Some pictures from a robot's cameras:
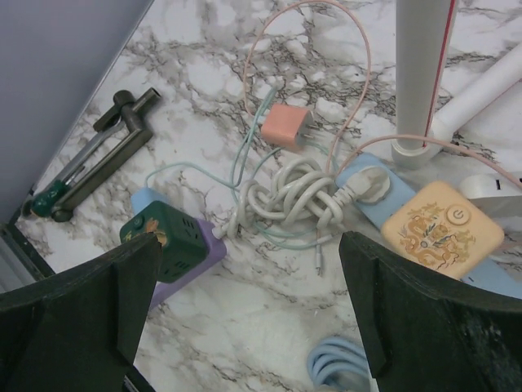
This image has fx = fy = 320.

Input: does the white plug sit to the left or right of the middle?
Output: right
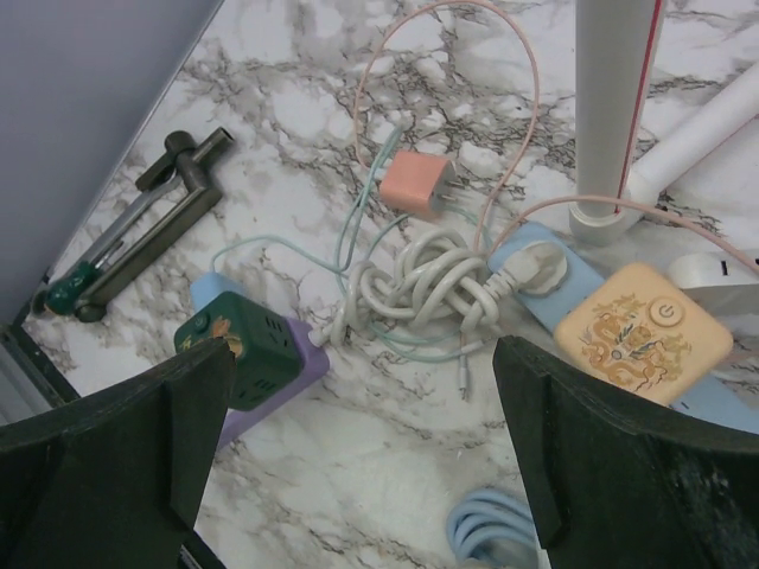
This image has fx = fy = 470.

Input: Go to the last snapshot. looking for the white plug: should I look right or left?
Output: right
